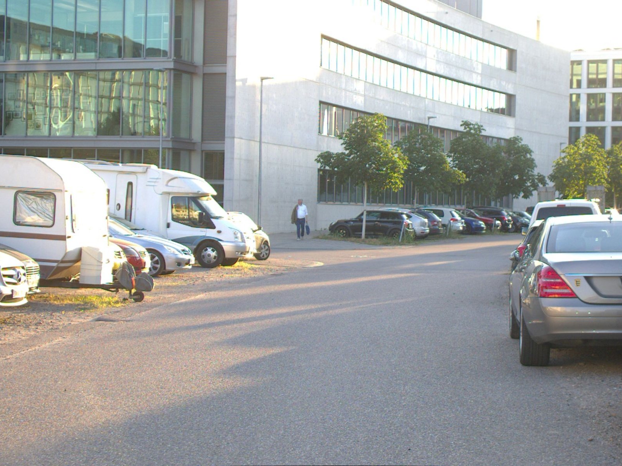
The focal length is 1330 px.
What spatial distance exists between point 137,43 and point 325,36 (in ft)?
38.4

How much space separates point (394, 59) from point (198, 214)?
43.9m

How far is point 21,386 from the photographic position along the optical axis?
11804mm

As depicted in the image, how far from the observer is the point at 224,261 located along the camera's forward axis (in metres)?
35.7

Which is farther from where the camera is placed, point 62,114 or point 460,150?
point 460,150

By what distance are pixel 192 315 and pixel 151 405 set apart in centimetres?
929

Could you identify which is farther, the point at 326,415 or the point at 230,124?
the point at 230,124

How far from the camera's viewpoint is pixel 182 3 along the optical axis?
193 feet

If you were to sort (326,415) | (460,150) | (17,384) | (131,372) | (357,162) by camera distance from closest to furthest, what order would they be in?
(326,415)
(17,384)
(131,372)
(357,162)
(460,150)

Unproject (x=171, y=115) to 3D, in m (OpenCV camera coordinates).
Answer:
(-6.08, -5.11, 58.24)

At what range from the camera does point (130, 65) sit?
59678 mm

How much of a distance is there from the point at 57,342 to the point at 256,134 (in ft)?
142

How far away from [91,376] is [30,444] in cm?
365

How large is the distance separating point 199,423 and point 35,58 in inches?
2118

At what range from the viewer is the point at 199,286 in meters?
27.6

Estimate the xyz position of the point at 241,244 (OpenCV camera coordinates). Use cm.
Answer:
(-186, 30, 3567)

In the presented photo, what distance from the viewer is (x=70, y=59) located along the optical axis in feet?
200

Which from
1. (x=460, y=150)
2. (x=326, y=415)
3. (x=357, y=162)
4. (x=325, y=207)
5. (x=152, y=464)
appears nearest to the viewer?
(x=152, y=464)

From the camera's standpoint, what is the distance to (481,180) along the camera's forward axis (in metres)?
76.6

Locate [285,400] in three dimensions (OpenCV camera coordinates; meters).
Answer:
(-0.21, 1.37, 10.90)

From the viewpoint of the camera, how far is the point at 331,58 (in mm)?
68384

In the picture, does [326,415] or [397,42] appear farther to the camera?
[397,42]

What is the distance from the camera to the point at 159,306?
21.7m
